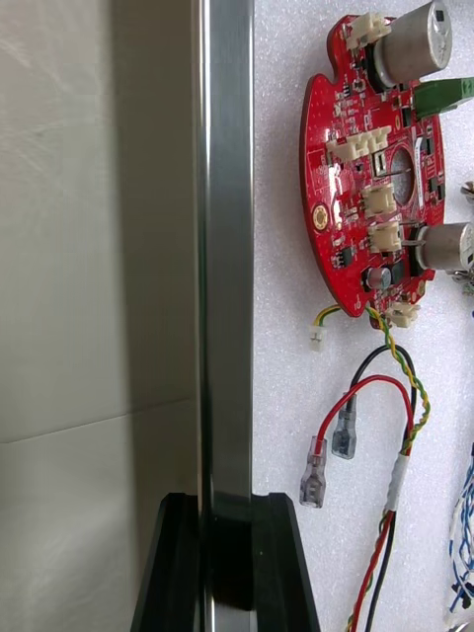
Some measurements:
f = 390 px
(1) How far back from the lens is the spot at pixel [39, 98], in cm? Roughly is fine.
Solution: 8 cm
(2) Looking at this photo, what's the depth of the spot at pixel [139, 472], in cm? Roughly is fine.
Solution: 11 cm
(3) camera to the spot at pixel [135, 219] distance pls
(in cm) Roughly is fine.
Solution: 10 cm
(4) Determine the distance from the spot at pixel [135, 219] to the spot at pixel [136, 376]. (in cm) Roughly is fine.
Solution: 4 cm
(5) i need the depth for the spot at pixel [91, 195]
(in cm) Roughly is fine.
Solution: 9 cm
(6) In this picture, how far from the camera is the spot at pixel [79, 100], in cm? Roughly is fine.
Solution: 9 cm
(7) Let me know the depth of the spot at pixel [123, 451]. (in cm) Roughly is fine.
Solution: 10 cm
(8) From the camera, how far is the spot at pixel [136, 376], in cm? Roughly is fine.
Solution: 10 cm
